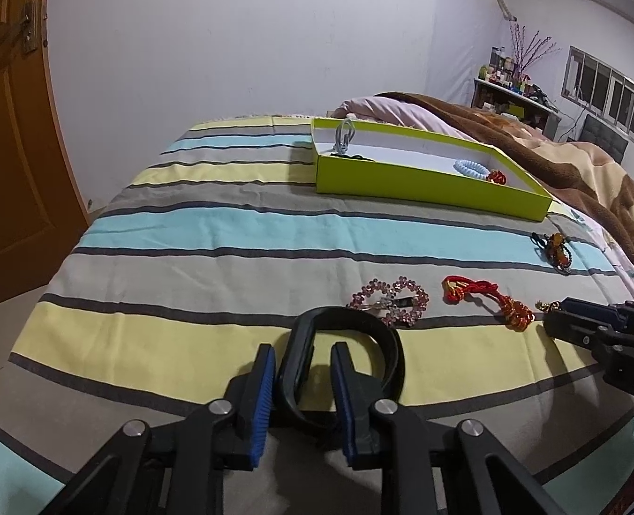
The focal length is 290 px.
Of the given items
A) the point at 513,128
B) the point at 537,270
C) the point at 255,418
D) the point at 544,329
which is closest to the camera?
the point at 255,418

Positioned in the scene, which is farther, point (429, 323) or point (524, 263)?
point (524, 263)

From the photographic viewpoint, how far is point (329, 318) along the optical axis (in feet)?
0.453

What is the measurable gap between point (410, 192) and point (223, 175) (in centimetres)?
17.7

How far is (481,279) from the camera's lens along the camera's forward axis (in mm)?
182

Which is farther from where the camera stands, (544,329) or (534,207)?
(534,207)

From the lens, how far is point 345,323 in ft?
0.461

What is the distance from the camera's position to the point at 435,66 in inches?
60.79

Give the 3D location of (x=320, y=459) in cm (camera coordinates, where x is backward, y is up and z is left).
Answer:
(-9.2, -7.8, -0.2)

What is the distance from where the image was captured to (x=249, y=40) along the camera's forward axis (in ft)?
3.130

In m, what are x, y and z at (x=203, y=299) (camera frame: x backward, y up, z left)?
(-0.149, -0.023, 0.063)

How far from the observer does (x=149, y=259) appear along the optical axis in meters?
0.169

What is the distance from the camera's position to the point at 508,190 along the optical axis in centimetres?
24.2

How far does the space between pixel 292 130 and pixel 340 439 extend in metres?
0.394

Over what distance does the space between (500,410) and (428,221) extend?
16.1 cm

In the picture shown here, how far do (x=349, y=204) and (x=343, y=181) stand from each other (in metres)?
0.021

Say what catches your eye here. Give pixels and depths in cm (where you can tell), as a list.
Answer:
- pink beaded hair clip (388, 300): 15.2 cm
- lime green box (423, 180): 23.7 cm
- black band bracelet (352, 330)
- brown blanket (587, 166)

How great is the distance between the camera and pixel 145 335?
12.6cm
